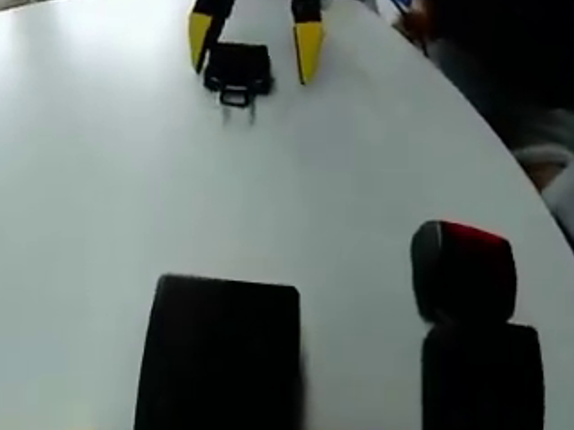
[request] is the spot at (96, 357) further away than 5 cm from cam
Return JSON.
[reply] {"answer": true}
[request] is the spot at (182, 295) further away than 9.3 cm from cam
Return JSON.
[reply] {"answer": true}
[request] is the spot at (403, 367) further away than 32 cm from cam
Return JSON.
[reply] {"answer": false}
[request] is the spot at (216, 22) further away than 67 cm from cam
Return JSON.
[reply] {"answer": false}
[request] is the spot at (74, 204) further away than 22 cm from cam
Return JSON.
[reply] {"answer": false}
[request] is the spot at (150, 155) further away than 11 cm from cam
Return JSON.
[reply] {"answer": true}
